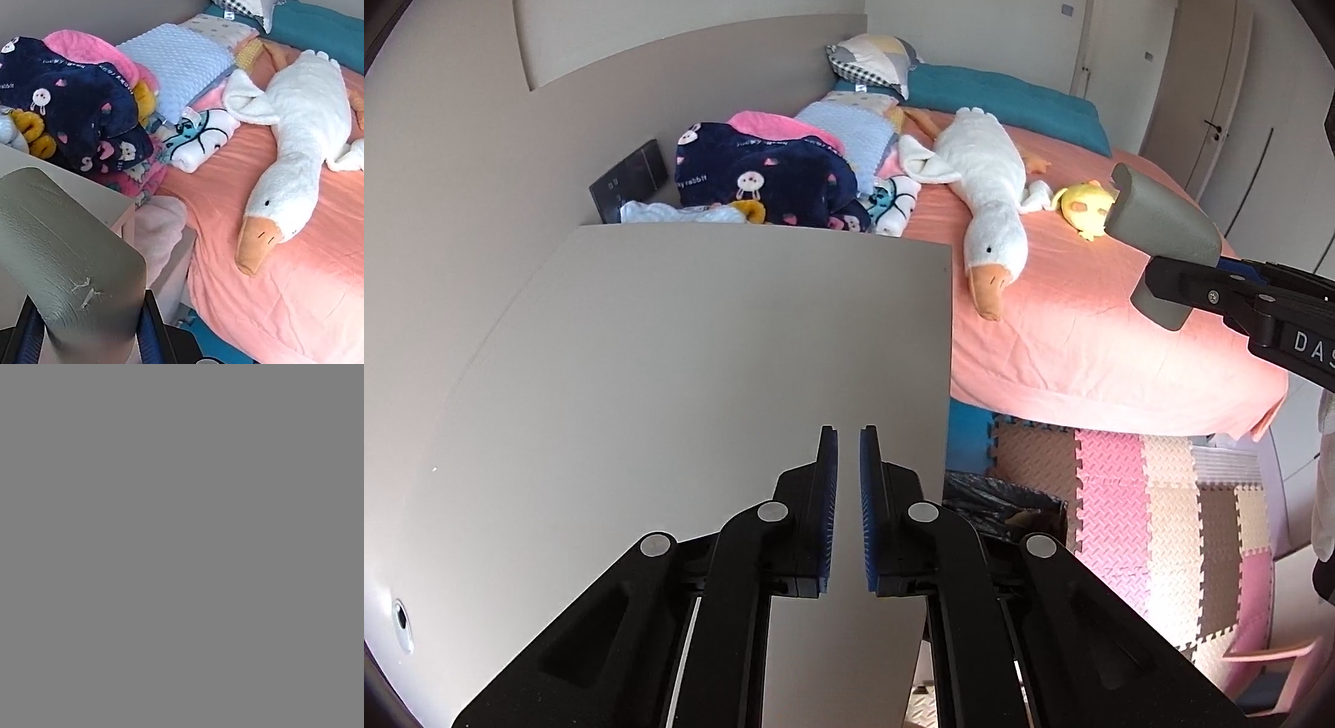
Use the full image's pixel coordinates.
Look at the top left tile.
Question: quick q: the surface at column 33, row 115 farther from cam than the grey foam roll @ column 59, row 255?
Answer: yes

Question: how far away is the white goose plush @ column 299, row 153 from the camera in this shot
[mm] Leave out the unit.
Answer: 765

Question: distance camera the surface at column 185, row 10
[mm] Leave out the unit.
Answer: 1461

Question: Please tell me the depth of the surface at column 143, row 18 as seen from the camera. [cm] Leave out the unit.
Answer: 115.8

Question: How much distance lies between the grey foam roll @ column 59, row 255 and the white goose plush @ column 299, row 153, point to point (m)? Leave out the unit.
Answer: 0.745

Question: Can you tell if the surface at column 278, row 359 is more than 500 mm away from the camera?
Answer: yes

